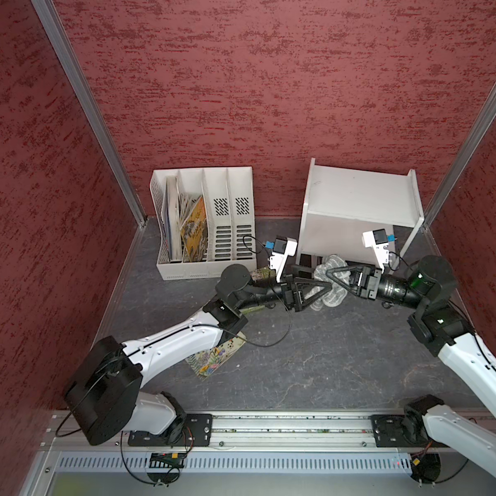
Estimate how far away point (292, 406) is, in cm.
79.5
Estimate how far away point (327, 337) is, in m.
0.917
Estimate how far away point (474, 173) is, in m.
1.002
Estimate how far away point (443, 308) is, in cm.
58.6
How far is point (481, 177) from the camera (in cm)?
96.8
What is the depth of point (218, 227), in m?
1.195
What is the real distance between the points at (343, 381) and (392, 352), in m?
0.176
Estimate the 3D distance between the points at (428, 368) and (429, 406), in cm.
23.1
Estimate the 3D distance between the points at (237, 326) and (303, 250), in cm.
36.9
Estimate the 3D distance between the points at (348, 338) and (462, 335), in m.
0.430
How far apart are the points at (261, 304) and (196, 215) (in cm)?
45.9
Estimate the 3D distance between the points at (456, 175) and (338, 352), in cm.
75.9
